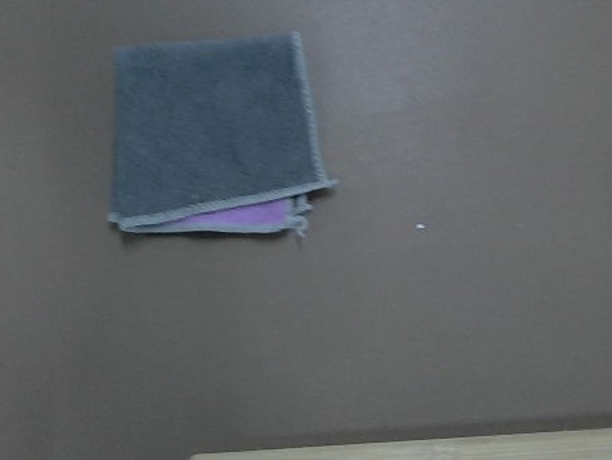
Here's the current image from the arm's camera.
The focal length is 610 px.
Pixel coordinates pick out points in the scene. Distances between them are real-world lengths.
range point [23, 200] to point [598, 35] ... 39.0 cm
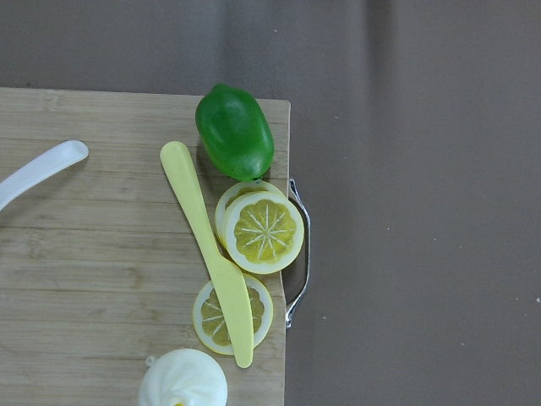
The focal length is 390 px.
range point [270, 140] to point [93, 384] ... 21.6 cm
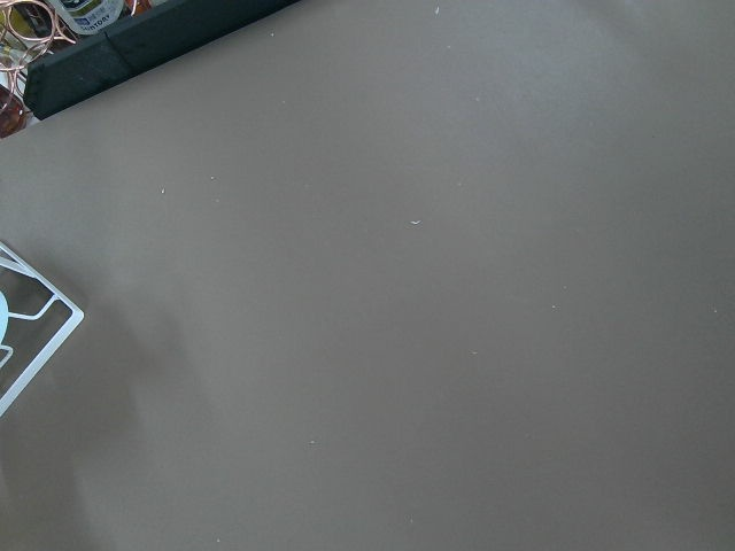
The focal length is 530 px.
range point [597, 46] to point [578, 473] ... 37.0 cm
